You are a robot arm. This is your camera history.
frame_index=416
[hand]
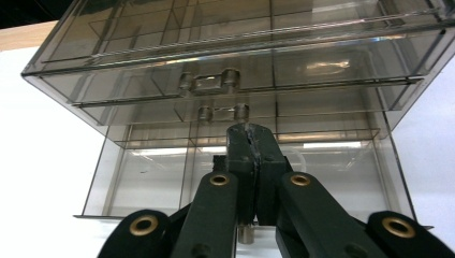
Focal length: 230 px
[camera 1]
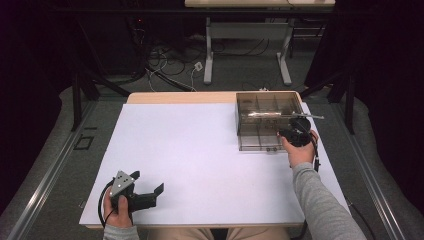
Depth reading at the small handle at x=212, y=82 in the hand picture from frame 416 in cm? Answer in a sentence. The z-distance from the camera to the small handle at x=212, y=82 in the hand picture from frame 416 is 13.2 cm.
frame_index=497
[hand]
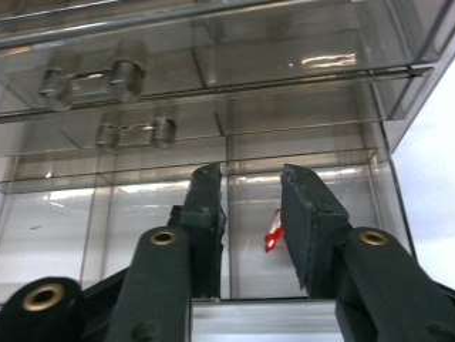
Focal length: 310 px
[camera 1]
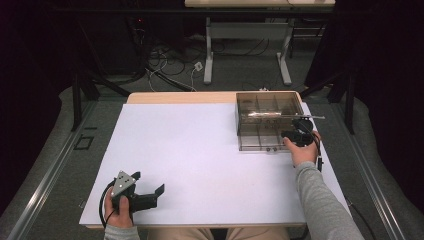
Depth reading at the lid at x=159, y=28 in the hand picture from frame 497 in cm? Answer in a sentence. Relative to the camera, the lid at x=159, y=28 in the hand picture from frame 497 sits at a depth of 9.1 cm.
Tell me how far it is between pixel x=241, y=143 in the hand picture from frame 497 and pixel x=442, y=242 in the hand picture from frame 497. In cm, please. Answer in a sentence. The direct distance between pixel x=241, y=143 in the hand picture from frame 497 and pixel x=442, y=242 in the hand picture from frame 497 works out to 11.1 cm.
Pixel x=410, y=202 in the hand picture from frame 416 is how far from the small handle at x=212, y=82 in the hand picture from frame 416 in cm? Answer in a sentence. Measured in 3D, the distance from the small handle at x=212, y=82 in the hand picture from frame 416 to pixel x=410, y=202 in the hand picture from frame 416 is 15.2 cm.
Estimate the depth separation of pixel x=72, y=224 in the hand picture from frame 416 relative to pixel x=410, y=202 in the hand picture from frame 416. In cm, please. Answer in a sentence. The front-to-back separation from pixel x=410, y=202 in the hand picture from frame 416 back to pixel x=72, y=224 in the hand picture from frame 416 is 5.1 cm.
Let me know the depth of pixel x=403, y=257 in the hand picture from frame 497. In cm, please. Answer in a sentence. The camera depth at pixel x=403, y=257 in the hand picture from frame 497 is 6.4 cm.
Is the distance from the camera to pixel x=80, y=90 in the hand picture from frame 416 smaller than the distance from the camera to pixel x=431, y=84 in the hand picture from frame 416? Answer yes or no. yes
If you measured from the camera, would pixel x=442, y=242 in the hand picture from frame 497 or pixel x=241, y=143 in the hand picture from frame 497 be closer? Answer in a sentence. Comparing pixel x=442, y=242 in the hand picture from frame 497 and pixel x=241, y=143 in the hand picture from frame 497, the smaller distance from the camera belongs to pixel x=442, y=242 in the hand picture from frame 497.
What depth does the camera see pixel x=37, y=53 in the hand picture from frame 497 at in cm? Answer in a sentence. The camera depth at pixel x=37, y=53 in the hand picture from frame 497 is 10.0 cm.
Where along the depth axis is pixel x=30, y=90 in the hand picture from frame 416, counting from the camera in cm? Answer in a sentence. The range from the camera to pixel x=30, y=90 in the hand picture from frame 416 is 32.1 cm.
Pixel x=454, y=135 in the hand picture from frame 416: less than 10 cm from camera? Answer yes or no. no
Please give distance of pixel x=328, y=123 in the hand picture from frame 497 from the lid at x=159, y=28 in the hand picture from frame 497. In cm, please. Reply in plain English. Straight-line distance, pixel x=328, y=123 in the hand picture from frame 497 to the lid at x=159, y=28 in the hand picture from frame 497: 7.8 cm.
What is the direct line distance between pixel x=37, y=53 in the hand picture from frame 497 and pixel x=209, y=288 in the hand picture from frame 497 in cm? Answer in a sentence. Between pixel x=37, y=53 in the hand picture from frame 497 and pixel x=209, y=288 in the hand picture from frame 497, the distance is 9.2 cm.
